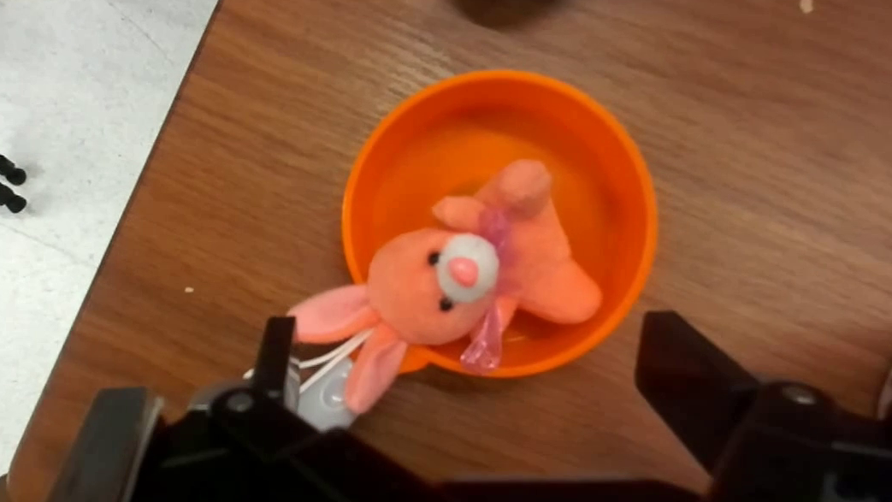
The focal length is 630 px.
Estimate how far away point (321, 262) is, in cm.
21.8
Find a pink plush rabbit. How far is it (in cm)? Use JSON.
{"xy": [447, 287], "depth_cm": 16.6}
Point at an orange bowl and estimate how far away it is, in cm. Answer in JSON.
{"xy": [489, 118], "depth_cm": 20.2}
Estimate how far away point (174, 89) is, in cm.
102.9
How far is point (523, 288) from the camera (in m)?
0.177
